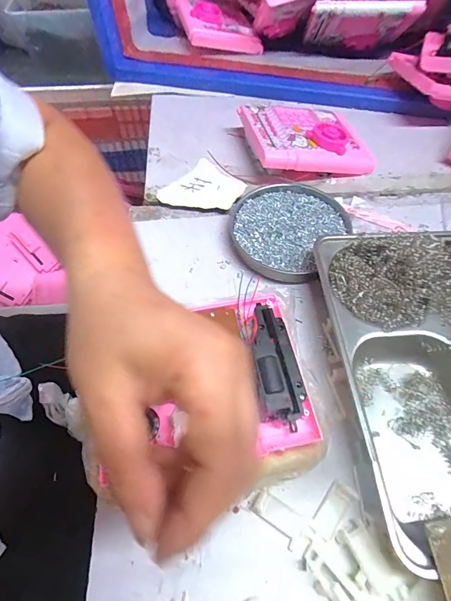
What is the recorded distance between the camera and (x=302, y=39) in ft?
1.942

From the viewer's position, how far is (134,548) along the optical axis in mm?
252

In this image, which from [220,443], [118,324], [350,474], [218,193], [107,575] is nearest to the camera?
[220,443]

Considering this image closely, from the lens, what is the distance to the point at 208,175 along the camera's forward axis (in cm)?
46.5

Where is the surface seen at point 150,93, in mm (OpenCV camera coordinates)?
(-125, -345, 572)

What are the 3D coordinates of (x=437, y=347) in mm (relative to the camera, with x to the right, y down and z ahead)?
(188, 42, 305)

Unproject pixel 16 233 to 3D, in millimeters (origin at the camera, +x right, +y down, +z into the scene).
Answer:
(-465, -148, 764)

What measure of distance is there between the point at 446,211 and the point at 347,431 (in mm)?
325

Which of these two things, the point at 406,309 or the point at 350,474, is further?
the point at 406,309

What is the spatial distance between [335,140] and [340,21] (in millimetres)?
227

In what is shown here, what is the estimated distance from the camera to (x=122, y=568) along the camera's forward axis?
0.808 ft

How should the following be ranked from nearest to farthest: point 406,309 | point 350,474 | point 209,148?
point 350,474
point 406,309
point 209,148

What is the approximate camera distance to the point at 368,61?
0.599 metres

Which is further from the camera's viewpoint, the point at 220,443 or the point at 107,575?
the point at 107,575

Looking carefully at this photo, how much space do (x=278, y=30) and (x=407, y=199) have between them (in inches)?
15.25

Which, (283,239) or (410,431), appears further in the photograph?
(283,239)

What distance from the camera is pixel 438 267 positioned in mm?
323

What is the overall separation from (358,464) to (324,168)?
1.136 feet

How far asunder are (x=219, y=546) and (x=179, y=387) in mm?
193

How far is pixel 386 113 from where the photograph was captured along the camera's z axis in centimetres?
55.1

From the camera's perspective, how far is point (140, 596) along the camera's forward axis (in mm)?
239

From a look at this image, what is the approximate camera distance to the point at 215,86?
580mm

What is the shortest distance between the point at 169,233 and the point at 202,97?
0.295 meters
